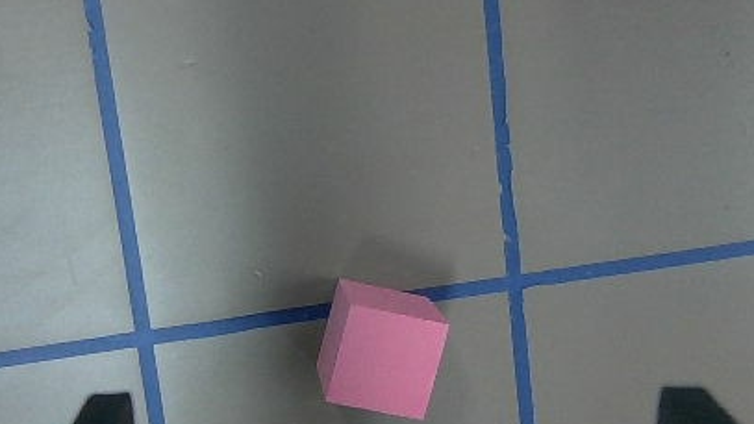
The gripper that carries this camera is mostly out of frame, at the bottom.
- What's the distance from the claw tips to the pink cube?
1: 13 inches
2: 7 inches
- 1: 13 inches
